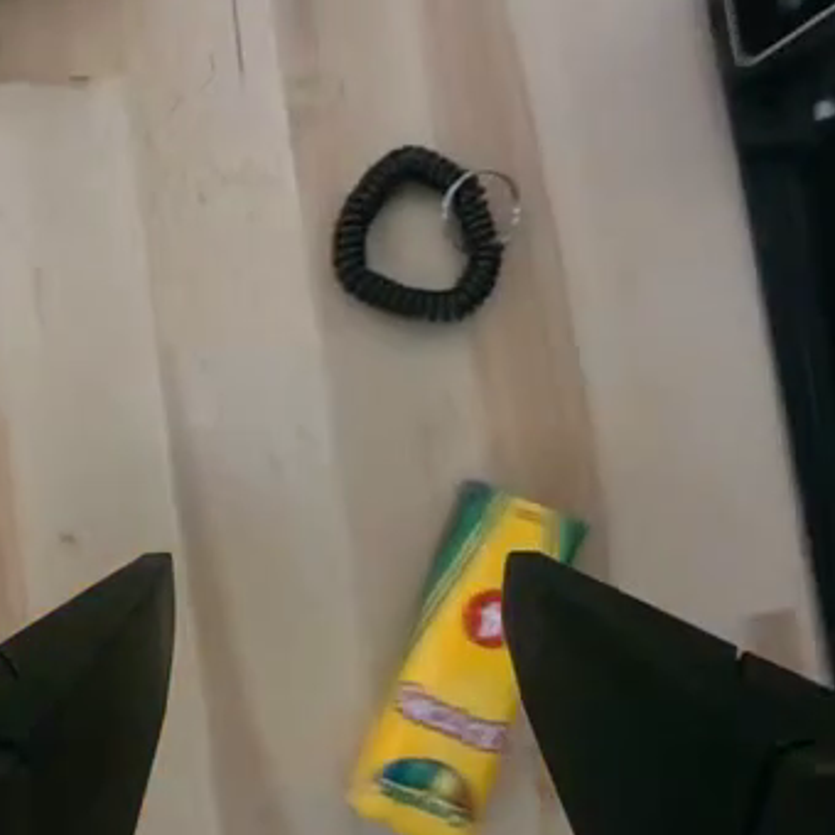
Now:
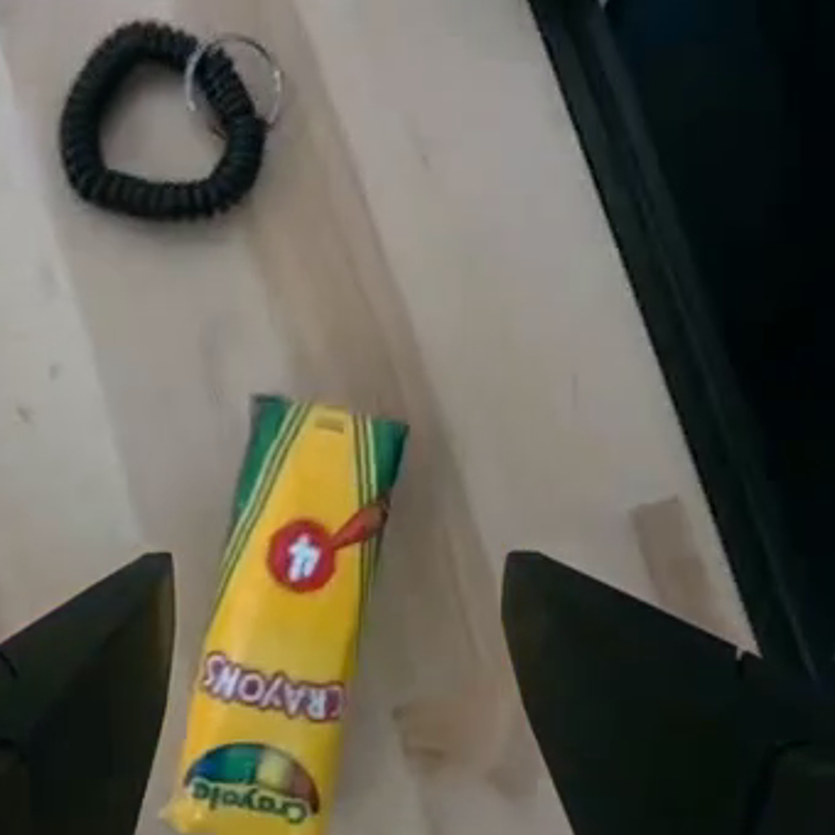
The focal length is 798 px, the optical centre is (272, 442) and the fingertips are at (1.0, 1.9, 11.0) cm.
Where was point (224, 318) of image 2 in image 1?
[443, 407]
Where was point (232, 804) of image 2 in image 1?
[408, 803]
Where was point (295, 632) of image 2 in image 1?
[478, 679]
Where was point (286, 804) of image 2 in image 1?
[450, 811]
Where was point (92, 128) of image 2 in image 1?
[361, 235]
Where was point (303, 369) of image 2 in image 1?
[499, 459]
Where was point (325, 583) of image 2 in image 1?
[506, 645]
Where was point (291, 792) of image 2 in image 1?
[456, 802]
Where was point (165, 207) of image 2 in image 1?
[412, 307]
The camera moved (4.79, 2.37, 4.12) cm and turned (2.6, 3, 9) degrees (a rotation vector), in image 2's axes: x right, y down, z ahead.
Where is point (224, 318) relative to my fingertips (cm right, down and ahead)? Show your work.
Same point in image 1: (443, 407)
Lens distortion: small
Without the rotation = (443, 407) rotated by (-2.6, -3, -9) degrees = (395, 420)
Disparity in x = 395 − 224 = 171 px
Pixels from centre = 395 − 272 = 123 px
Depth = (focal length × move right − pixels from centre × move ahead) / disparity = (798 × 4.79 − 123 × 4.12) / 171 = (3822.42 − 506.76) / 171 = 3315.66 / 171 = 19.4 cm
Right of the camera = (x − centre x) × depth / focal length = (224 − 272) × 19.4 / 798 = -1.2 cm
Down from the camera = (y − centre y) × depth / focal length = (318 − 442) × 19.4 / 798 = -3.0 cm
Offset = (right, down, depth) − fingertips = (-1.2, -3.0, 19.4) − (1.0, 1.9, 11.0) = (-2.2, -4.9, 8.4) cm
Between the fingers? no
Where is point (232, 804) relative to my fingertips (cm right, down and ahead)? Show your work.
Same point in image 1: (408, 803)
Lens distortion: small
Without the rotation = (408, 803) rotated by (-2.6, -3, -9) degrees = (426, 821)
Disparity in x = 426 − 232 = 194 px
Pixels from centre = 426 − 272 = 154 px
Depth = (focal length × move right − pixels from centre × move ahead) / disparity = (798 × 4.79 − 154 × 4.12) / 194 = (3822.42 − 634.48) / 194 = 3187.94 / 194 = 16.4 cm
Right of the camera = (x − centre x) × depth / focal length = (232 − 272) × 16.4 / 798 = -0.8 cm
Down from the camera = (y − centre y) × depth / focal length = (804 − 442) × 16.4 / 798 = 7.4 cm
Offset = (right, down, depth) − fingertips = (-0.8, 7.4, 16.4) − (1.0, 1.9, 11.0) = (-1.8, 5.5, 5.4) cm
Between the fingers? no
